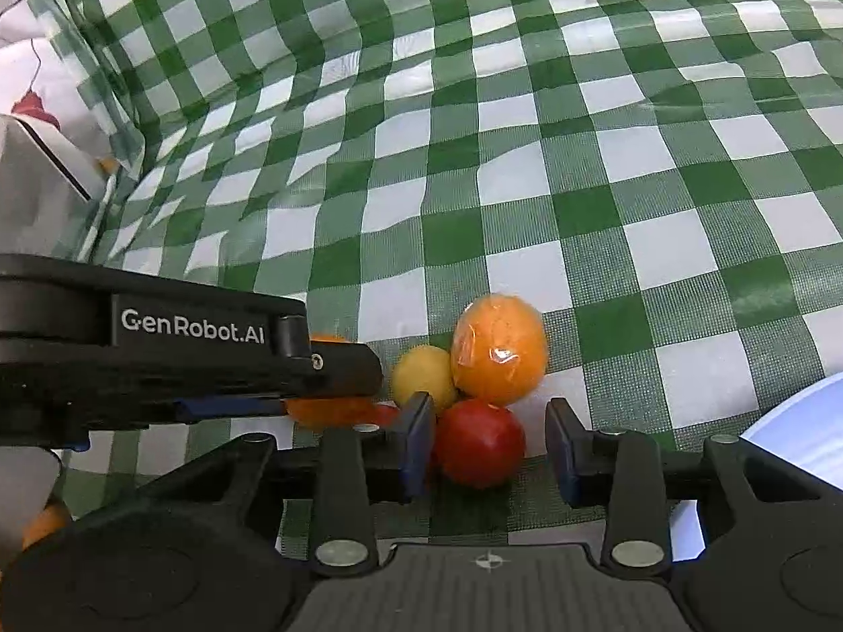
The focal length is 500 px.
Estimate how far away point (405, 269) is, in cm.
22.6
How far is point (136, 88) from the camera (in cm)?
35.5
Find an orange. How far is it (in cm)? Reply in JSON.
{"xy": [500, 341], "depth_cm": 17.0}
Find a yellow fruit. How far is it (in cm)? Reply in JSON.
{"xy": [422, 368], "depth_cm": 18.2}
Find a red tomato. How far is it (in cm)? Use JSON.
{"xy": [478, 438], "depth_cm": 15.6}
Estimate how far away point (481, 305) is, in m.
0.18
